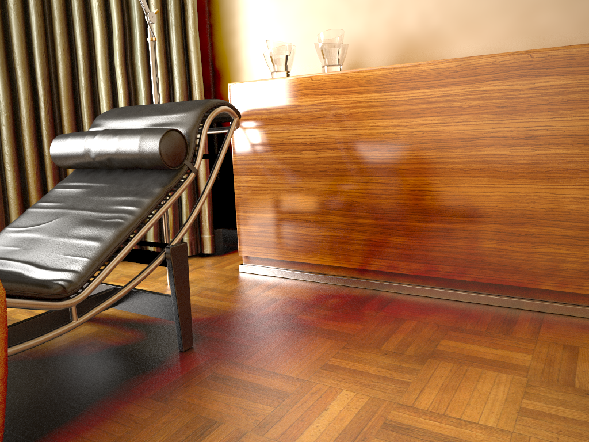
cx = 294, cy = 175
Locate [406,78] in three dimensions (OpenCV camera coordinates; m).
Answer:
(0.42, -0.36, 1.91)

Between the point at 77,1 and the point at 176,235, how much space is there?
63.4 inches

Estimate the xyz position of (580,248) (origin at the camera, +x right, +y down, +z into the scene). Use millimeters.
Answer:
(942, 242, 1672)

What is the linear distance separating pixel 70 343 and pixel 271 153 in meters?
1.08

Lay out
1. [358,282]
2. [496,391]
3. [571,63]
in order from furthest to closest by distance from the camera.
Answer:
[358,282] → [571,63] → [496,391]

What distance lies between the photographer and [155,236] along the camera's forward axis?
2.70 meters

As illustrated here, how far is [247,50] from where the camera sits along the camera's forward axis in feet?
9.19

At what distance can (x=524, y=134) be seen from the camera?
5.65 feet

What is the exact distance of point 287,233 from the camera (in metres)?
2.26

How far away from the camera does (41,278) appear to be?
1.37 meters

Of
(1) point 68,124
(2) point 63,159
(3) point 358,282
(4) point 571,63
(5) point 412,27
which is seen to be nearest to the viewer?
(4) point 571,63

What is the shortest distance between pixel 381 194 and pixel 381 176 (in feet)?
0.24

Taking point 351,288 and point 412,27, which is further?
point 412,27

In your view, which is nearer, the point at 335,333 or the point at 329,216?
the point at 335,333

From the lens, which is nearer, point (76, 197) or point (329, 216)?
point (76, 197)

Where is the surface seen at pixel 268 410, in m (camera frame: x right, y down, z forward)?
(-0.06, 0.58, 1.25)

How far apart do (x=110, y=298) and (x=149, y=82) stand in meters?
1.54

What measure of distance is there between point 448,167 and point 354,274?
61 centimetres

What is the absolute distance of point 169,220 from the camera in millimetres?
2705

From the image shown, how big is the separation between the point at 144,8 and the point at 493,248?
1.70 m

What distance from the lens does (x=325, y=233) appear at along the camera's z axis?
216 cm

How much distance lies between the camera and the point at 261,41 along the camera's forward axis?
2.74m

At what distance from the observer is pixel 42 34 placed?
2.54 metres
